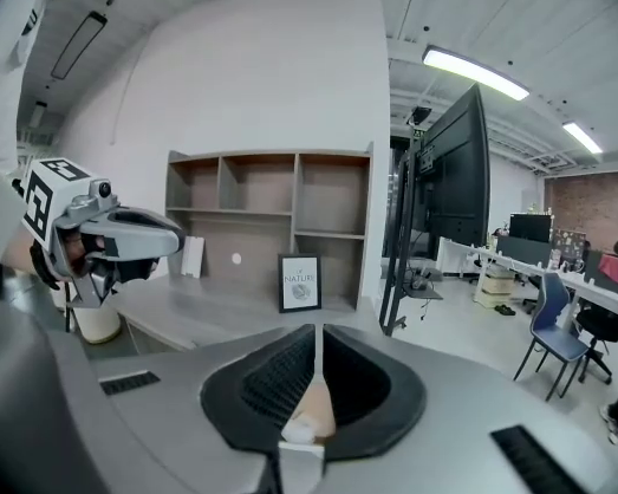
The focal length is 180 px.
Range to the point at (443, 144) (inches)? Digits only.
29.7
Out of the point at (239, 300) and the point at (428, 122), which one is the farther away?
point at (428, 122)
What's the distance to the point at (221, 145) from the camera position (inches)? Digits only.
30.2
